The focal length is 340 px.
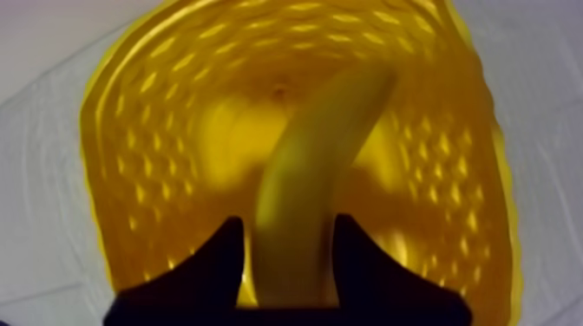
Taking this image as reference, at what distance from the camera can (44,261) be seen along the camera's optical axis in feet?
0.767

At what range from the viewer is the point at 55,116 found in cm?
23.9

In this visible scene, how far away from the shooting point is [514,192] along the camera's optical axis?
219 millimetres

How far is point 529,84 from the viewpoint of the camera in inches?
8.74

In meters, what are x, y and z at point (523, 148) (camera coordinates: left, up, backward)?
(-0.172, 0.012, -0.220)

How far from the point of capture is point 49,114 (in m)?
0.239

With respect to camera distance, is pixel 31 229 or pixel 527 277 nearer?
pixel 527 277

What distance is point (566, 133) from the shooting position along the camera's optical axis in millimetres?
218

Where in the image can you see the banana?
(308, 173)

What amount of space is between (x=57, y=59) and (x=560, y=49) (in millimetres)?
452

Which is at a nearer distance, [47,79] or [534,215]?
[534,215]

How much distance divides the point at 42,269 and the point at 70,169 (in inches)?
4.10

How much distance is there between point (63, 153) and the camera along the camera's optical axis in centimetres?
23.6

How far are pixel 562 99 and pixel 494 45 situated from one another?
7.9 centimetres

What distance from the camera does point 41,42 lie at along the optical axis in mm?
222

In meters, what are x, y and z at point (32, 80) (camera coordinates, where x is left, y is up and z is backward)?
(0.258, 0.081, -0.241)

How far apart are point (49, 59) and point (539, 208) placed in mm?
438
